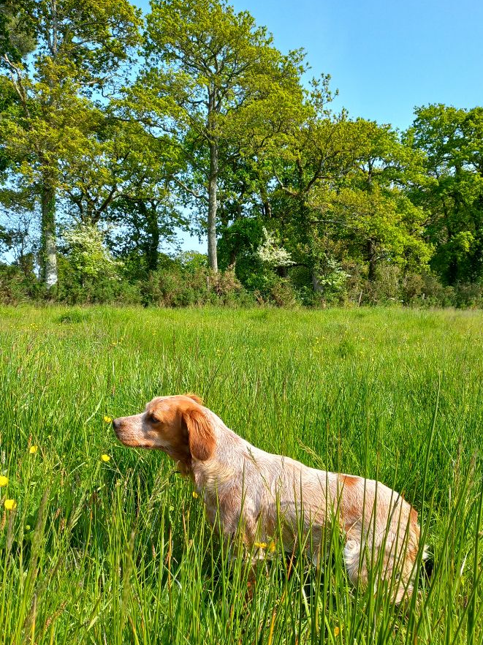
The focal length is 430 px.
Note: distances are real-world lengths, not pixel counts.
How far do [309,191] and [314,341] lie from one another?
69.6ft

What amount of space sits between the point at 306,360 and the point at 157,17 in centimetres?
2328

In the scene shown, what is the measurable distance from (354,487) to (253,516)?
20.0 inches

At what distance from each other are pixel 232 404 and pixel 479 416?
67.2 inches

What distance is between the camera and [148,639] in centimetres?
109

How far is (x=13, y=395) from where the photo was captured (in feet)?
9.88

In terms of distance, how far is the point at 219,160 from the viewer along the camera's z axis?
27.6 meters

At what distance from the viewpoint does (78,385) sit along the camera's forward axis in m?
3.56

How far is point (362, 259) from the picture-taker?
2979cm

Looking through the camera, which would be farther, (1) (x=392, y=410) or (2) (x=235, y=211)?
(2) (x=235, y=211)

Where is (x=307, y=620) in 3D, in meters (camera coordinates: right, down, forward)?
(0.16, 0.74, 1.05)

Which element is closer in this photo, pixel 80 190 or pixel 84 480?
pixel 84 480

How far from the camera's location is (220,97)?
78.5 ft

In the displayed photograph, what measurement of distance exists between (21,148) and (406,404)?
22220mm

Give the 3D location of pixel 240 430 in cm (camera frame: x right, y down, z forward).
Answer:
(-1, 72, 285)

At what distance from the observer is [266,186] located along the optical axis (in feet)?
97.4

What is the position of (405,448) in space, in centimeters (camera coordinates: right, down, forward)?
(105, 81, 272)

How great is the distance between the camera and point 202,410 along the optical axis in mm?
2340

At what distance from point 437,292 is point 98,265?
19727mm

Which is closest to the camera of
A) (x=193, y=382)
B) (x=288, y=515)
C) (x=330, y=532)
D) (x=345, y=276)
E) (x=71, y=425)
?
(x=330, y=532)

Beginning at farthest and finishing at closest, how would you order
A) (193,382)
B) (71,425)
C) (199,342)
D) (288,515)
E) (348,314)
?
(348,314)
(199,342)
(193,382)
(71,425)
(288,515)

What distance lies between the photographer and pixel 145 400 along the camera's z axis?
338 centimetres

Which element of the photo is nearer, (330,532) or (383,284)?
(330,532)
